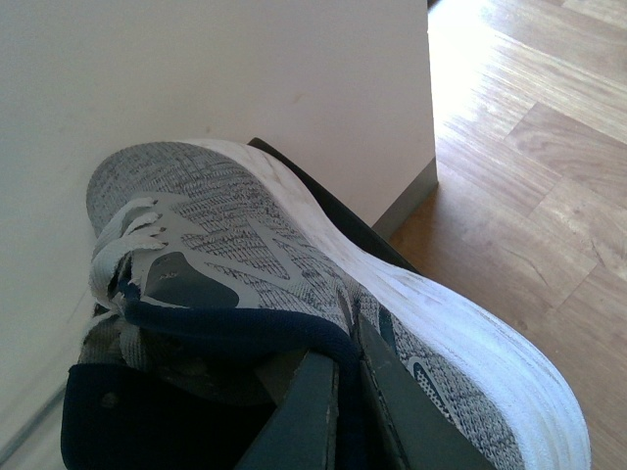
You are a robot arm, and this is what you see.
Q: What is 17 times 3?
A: Fifty-one
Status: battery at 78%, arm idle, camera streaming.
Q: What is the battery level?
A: The battery is at 78%.
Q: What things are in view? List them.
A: Grey shoe, dark gripper, pale wall, wood-look floor
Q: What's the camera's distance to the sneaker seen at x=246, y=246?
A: 12.3 centimeters.
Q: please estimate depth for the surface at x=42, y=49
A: 22.0 centimeters.
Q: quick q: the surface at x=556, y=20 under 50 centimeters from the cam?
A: Nope.
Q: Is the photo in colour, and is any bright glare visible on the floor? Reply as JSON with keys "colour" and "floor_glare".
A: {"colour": true, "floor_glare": true}
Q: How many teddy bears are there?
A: There are no teddy bears in view.
